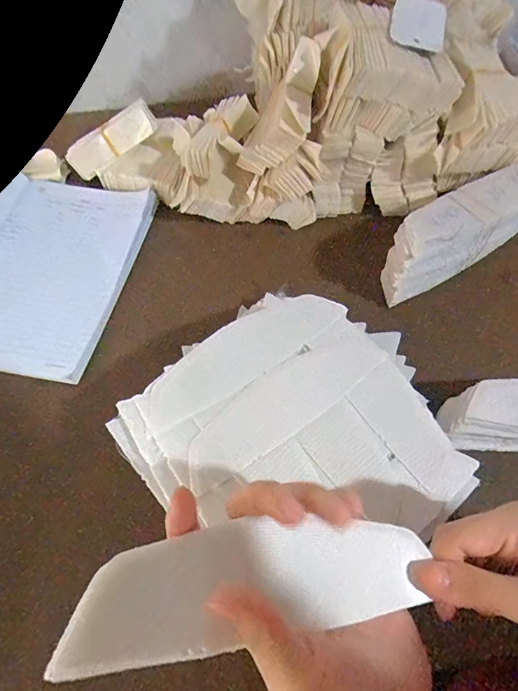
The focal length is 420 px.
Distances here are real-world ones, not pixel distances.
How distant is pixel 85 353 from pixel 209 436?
176 mm

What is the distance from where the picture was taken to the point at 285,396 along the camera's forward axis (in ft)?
1.039

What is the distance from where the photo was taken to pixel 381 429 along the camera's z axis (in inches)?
12.23

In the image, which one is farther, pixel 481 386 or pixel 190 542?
pixel 481 386

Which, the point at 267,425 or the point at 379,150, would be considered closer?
the point at 267,425

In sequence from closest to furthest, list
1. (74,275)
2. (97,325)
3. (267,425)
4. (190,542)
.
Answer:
(190,542), (267,425), (97,325), (74,275)

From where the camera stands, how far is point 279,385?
0.320 meters

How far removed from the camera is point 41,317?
433mm

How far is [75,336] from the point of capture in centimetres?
41.1

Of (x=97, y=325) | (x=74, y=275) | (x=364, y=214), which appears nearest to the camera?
(x=97, y=325)

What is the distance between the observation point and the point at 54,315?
0.432 m

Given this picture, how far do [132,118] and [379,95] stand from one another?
0.276 m

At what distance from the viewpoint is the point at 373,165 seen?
45.1cm

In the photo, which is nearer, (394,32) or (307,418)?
(307,418)

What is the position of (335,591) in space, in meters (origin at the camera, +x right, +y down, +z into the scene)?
(0.036, 0.116, 0.196)

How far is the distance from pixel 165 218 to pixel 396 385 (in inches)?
12.97

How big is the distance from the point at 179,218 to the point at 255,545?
39.9cm

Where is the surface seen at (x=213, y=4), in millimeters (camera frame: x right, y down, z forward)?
(-56, -425, 520)

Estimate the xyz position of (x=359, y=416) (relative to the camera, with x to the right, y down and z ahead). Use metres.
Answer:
(0.076, 0.053, 0.314)

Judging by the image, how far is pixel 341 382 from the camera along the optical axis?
32.4 cm

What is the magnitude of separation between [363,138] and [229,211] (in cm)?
16.1

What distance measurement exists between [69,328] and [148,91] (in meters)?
0.386

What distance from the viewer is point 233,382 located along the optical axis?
31.7cm
